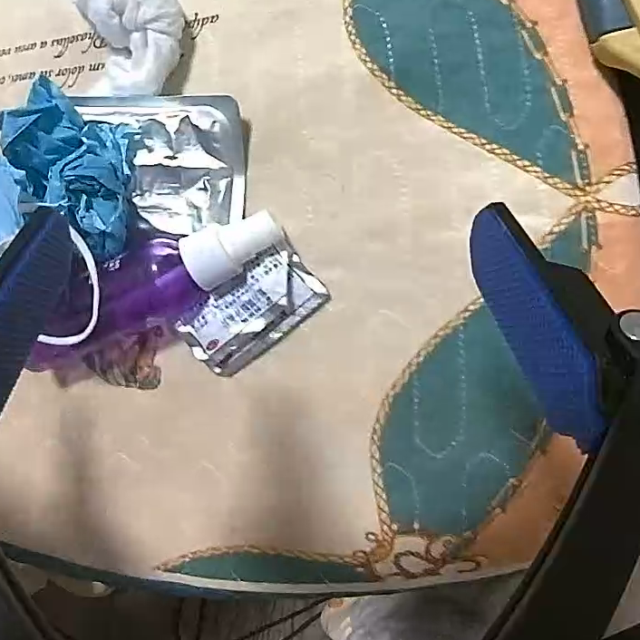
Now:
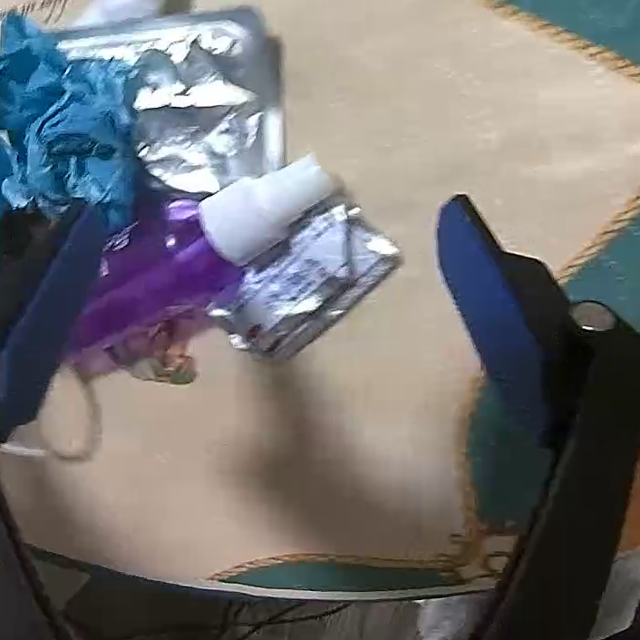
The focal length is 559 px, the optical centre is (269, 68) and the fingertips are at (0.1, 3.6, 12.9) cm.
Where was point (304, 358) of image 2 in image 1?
[249, 372]
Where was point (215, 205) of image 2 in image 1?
[190, 243]
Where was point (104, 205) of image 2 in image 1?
[104, 235]
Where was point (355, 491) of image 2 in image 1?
[286, 491]
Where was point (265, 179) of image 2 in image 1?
[229, 227]
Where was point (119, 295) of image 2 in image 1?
[107, 309]
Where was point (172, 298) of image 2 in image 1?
[148, 314]
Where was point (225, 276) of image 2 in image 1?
[193, 299]
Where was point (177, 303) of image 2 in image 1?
[153, 317]
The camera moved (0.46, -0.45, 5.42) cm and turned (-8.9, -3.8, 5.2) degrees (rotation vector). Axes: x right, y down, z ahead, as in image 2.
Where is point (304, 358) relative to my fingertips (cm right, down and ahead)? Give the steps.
Match in image 1: (249, 372)
Lens distortion: too large to triangulate
Depth by eye ≈ 16.4 cm
Right of the camera ≈ 1.1 cm
Down from the camera ≈ 9.4 cm
Offset = (right, down, depth) − fingertips = (1.1, 9.4, 16.4) − (0.1, 3.6, 12.9) = (1.0, 5.8, 3.5) cm
Between the fingers? no
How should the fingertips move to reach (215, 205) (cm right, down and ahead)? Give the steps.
Match in image 1: (190, 243)
Lens distortion: too large to triangulate
Depth by eye ≈ 15.7 cm
Right of the camera ≈ -1.6 cm
Down from the camera ≈ 4.0 cm
Offset = (right, down, depth) − fingertips = (-1.6, 4.0, 15.7) − (0.1, 3.6, 12.9) = (-1.7, 0.4, 2.8) cm
Between the fingers? no
